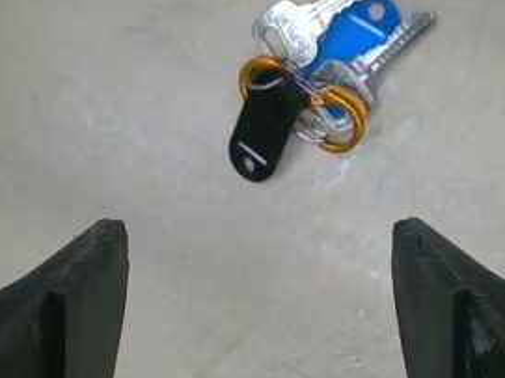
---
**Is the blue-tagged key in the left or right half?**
right

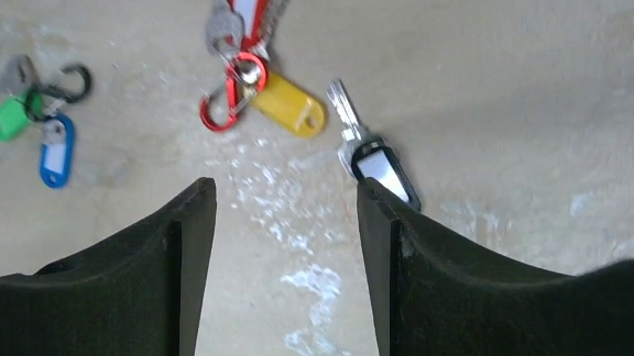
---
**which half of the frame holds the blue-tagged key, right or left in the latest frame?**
left

